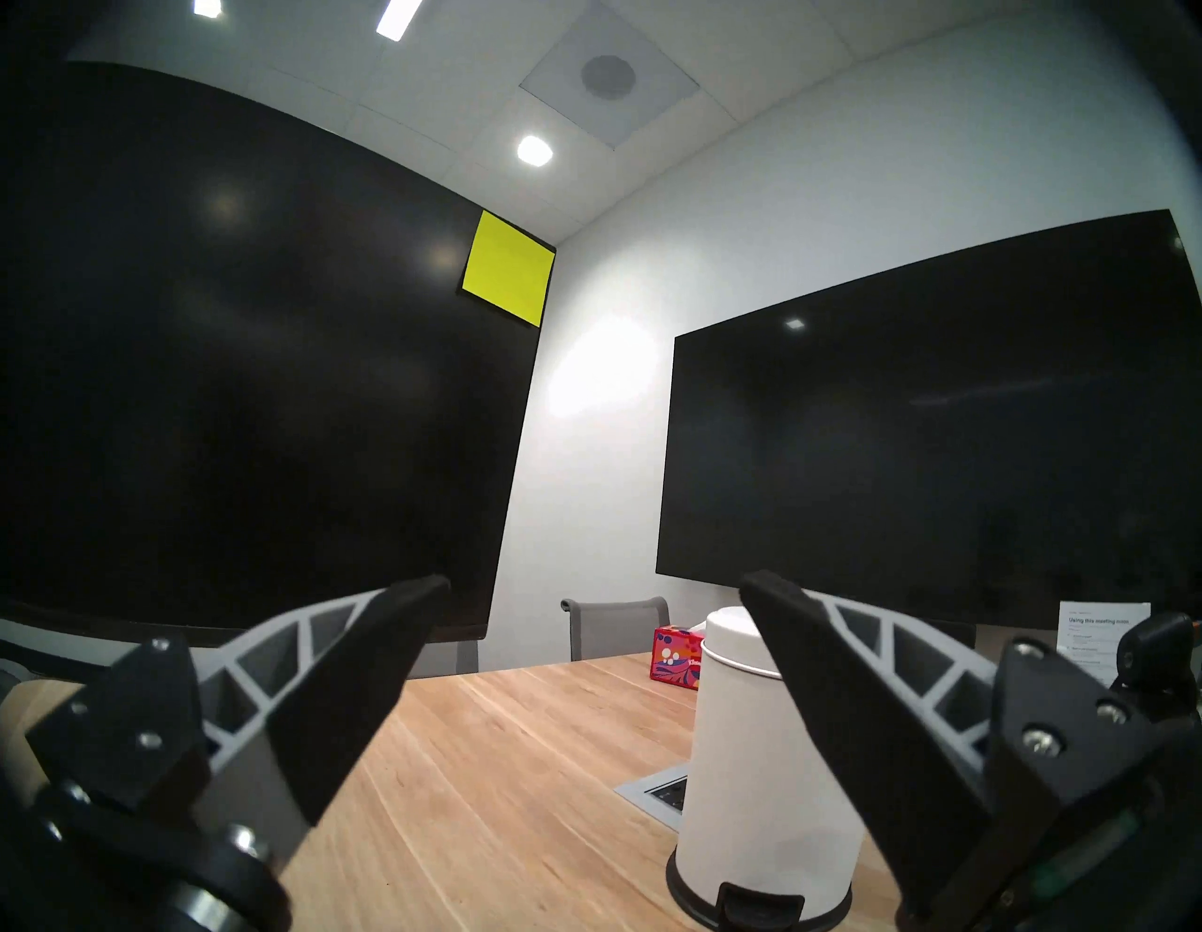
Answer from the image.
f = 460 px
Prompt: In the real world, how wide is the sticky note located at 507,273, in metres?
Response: Just about 0.073 m.

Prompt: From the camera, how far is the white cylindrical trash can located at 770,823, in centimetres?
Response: Depth: 31.8 cm.

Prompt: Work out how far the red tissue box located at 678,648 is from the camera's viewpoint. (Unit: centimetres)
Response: It's 104.6 cm away.

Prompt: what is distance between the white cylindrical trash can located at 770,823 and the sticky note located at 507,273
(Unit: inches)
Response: Straight line: 19.5 in.

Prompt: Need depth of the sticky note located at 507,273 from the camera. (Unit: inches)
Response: Approximately 14.9 in.

